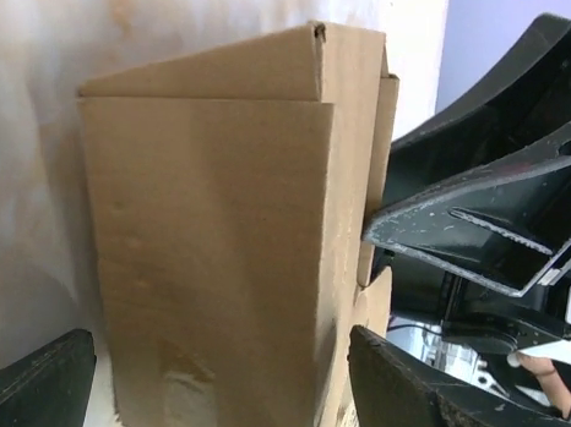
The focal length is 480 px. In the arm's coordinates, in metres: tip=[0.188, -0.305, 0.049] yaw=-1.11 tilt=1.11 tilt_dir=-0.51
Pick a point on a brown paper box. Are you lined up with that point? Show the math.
Brown paper box: at (229, 152)
Going straight down, the gripper lands at: (126, 314)
Error right in the image: about -0.023 m (as if seen from straight overhead; perspective puts the point's pixel right of the landing spot)
Error up in the image: about 0.059 m
Image right, in the arm's axes = (cos(yaw), sin(yaw)) = (cos(-1.11), sin(-1.11)) = (0.445, -0.896)
Image up, in the arm's axes = (-sin(yaw), cos(yaw)) = (0.896, 0.445)
Move = error right * image right + error up * image up = -0.023 * (0.445, -0.896) + 0.059 * (0.896, 0.445) = (0.043, 0.047) m
Goal = tip + move = (0.188, -0.305) + (0.043, 0.047) = (0.231, -0.258) m
Distance to move = sqrt(0.043^2 + 0.047^2) = 0.064 m
Lined up (within 0.02 m)? 0.064 >= 0.02, so no
